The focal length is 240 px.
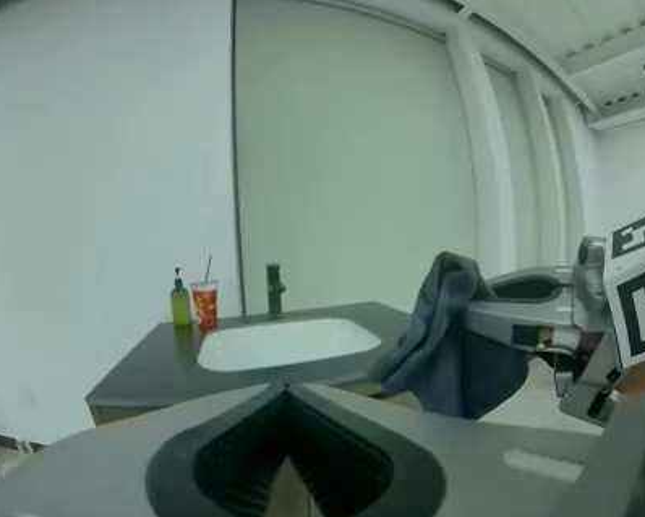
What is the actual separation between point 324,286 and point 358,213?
15.95 inches

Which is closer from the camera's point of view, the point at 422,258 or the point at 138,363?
the point at 138,363

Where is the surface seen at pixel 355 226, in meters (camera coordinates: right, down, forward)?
(0.169, -0.163, 1.240)

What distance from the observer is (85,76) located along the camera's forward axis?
58.5cm

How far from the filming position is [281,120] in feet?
3.567

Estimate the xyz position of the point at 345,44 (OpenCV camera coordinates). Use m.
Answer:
(0.185, -1.235, 1.178)

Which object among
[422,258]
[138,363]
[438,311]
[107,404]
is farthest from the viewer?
[422,258]

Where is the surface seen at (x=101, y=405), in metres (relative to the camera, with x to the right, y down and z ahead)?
(-0.360, 0.253, 0.267)

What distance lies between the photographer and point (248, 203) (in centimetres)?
106.2

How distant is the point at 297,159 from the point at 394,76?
85.0cm

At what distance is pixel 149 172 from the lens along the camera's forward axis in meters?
0.732

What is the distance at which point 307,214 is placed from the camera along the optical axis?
1.154 metres

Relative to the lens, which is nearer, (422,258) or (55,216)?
(55,216)

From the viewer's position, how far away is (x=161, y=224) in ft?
2.484

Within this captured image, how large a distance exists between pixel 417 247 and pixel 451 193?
42.7 cm

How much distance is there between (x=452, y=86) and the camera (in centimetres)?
144.5

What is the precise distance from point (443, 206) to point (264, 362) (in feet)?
4.369

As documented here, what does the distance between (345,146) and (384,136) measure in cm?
25.2

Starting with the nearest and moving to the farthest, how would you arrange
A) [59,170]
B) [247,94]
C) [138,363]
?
[138,363]
[59,170]
[247,94]

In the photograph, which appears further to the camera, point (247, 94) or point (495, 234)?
point (495, 234)

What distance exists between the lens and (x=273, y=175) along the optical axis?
1091mm

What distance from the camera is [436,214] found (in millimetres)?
1411

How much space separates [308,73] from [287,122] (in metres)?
0.325
